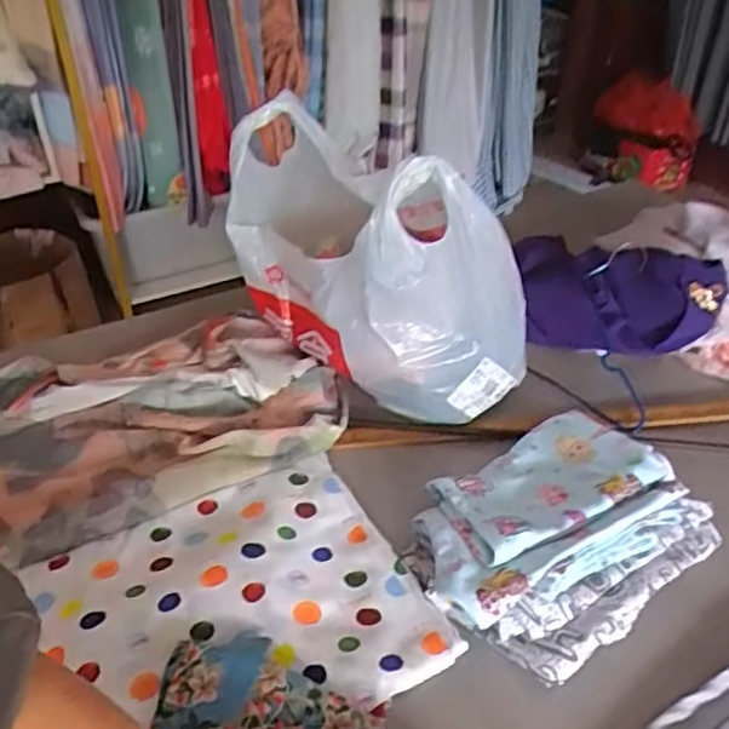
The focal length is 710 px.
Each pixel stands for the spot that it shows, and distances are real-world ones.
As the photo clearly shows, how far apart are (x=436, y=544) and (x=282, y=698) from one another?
0.561 ft

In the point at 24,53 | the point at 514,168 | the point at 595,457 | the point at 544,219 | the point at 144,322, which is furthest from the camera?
the point at 514,168

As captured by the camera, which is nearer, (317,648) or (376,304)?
(317,648)

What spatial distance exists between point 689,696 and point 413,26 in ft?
6.638

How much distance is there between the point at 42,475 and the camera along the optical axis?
697mm

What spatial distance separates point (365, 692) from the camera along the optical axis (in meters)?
0.525

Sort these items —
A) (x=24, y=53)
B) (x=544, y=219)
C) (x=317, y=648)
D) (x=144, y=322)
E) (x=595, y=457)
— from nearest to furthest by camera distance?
(x=317, y=648) → (x=595, y=457) → (x=144, y=322) → (x=544, y=219) → (x=24, y=53)

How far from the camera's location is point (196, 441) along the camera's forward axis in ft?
2.330

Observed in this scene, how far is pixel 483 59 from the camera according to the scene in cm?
256.9

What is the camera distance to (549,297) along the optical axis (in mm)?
882

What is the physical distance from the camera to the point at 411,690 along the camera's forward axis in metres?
0.532

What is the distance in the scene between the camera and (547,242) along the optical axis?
3.316 ft

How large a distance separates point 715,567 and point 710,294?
1.110ft

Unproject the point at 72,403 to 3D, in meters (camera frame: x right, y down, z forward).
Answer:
(-0.315, 0.042, 0.764)

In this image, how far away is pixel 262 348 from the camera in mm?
777

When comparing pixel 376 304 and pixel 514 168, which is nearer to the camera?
pixel 376 304

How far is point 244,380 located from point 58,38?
3.979ft

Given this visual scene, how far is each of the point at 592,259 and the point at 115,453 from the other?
2.010ft

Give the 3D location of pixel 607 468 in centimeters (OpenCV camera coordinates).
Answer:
(21.7, 9.2, 63.2)

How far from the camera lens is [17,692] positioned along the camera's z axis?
30.8 cm

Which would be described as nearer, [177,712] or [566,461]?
[177,712]

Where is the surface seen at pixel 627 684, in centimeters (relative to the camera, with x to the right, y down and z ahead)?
(19.9, 24.2, 53.5)

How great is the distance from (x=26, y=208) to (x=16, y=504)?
1.448 metres
